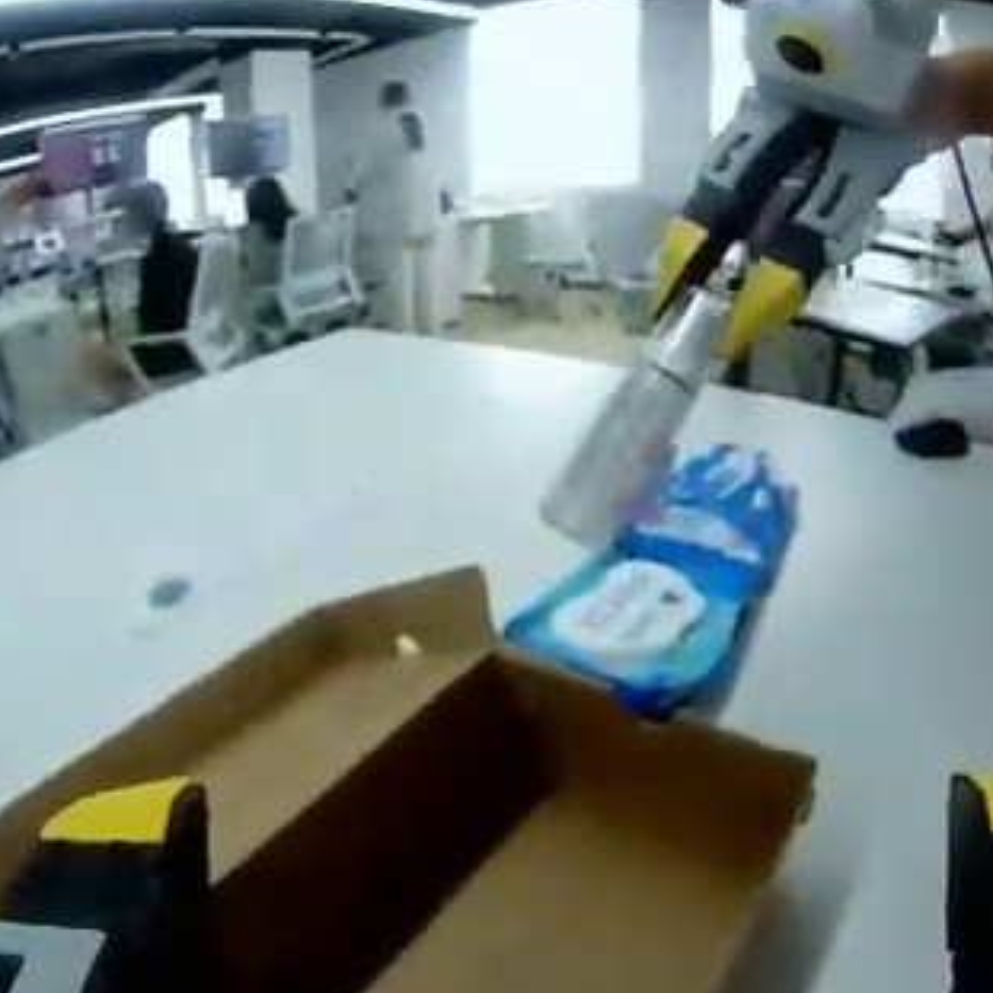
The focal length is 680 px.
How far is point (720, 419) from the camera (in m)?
0.796
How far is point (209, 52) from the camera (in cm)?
455.5
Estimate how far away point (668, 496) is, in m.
0.524
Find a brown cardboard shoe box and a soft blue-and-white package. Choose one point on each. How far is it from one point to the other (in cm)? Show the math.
Brown cardboard shoe box: pixel (486, 879), depth ≈ 27.4 cm
Soft blue-and-white package: pixel (723, 525), depth ≈ 48.8 cm
Offset in the image plane ≈ 21.4 cm
Depth offset = 48.8 − 27.4 = 21.4 cm
Distance = √(offset in the image plane² + depth offset²) = √(21.4² + 21.4²) = 30.3 cm
